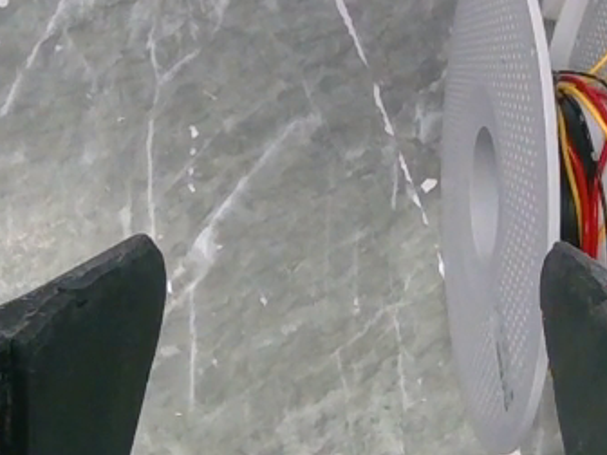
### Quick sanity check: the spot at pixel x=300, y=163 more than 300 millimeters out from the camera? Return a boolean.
true

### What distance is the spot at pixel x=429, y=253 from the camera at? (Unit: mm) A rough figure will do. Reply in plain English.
The camera is separated from the spot at pixel x=429, y=253 by 408 millimeters.

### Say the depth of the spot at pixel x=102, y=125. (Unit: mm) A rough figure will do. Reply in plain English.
The range from the camera to the spot at pixel x=102, y=125 is 427 millimeters.

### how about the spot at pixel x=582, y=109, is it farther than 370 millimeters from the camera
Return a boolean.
false

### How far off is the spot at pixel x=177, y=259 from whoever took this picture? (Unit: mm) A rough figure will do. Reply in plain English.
The camera's distance to the spot at pixel x=177, y=259 comes out to 412 millimeters.

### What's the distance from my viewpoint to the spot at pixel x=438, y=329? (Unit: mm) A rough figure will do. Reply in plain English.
The camera depth at the spot at pixel x=438, y=329 is 401 millimeters.

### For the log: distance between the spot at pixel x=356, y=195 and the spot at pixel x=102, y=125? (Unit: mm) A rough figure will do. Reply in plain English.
Between the spot at pixel x=356, y=195 and the spot at pixel x=102, y=125, the distance is 141 millimeters.

